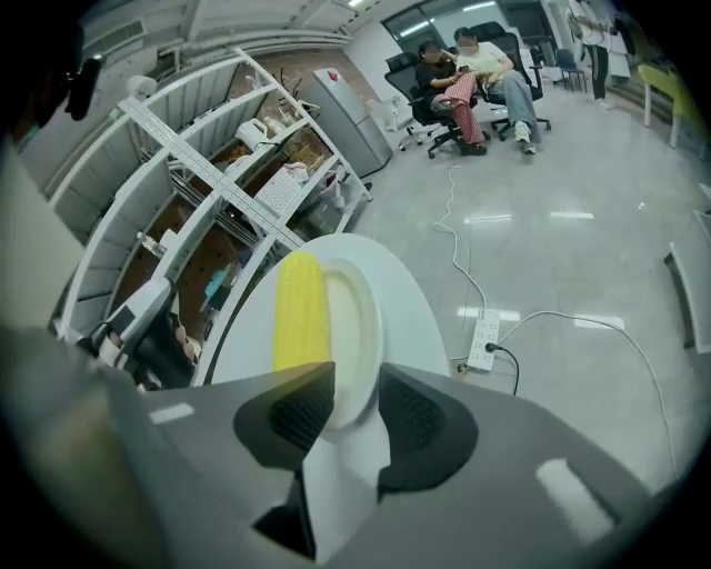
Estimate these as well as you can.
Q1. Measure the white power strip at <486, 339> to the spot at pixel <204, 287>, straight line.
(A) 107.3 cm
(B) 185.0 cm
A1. (B) 185.0 cm

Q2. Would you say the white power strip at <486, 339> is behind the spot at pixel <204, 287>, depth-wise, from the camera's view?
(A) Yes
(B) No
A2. (B) No

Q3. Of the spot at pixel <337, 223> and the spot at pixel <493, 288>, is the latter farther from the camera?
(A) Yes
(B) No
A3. (B) No

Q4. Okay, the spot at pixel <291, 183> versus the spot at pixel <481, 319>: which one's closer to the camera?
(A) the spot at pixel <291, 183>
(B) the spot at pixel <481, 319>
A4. (B) the spot at pixel <481, 319>

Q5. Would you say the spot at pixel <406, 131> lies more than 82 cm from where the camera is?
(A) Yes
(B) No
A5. (A) Yes

